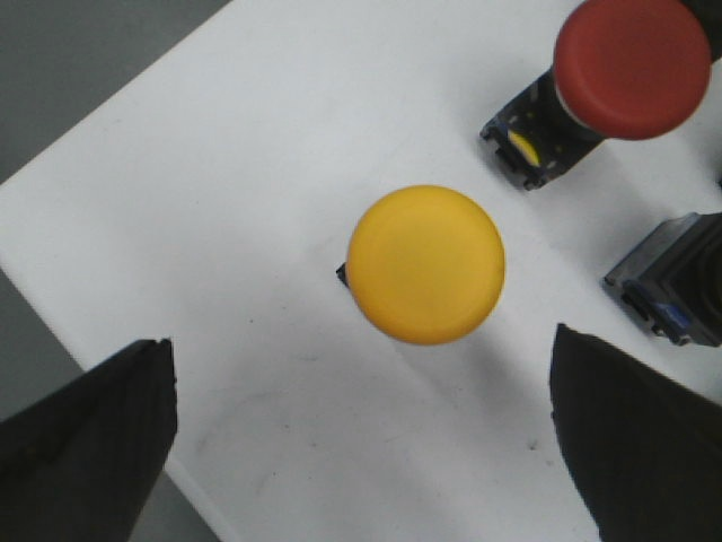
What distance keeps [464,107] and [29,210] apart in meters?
0.165

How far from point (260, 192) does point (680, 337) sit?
155 millimetres

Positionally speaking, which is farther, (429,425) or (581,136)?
(429,425)

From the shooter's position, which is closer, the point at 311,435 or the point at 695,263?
the point at 695,263

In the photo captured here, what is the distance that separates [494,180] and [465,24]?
0.061 meters

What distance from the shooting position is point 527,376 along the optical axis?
20.4cm

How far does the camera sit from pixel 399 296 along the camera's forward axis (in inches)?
5.12

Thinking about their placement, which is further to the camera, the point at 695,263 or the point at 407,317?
the point at 695,263

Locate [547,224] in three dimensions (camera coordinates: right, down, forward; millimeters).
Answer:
(70, -8, 208)

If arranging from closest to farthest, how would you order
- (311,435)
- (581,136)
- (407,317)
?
(407,317) → (581,136) → (311,435)

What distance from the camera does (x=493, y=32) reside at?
214mm

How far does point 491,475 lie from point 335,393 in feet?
0.208

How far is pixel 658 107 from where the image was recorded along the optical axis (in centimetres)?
13.5

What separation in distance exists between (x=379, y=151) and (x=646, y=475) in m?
0.152

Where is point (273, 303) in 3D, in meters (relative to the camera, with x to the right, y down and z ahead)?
(-0.033, 0.021, 0.204)

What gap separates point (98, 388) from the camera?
78mm

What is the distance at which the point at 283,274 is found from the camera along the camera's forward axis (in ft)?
0.671

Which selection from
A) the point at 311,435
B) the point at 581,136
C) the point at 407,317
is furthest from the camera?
the point at 311,435

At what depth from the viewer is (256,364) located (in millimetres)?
202

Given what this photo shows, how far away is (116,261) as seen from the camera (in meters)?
0.203

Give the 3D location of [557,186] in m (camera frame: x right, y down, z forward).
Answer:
(0.074, -0.022, 0.209)

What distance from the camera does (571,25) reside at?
5.46 inches

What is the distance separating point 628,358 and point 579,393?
0.040ft
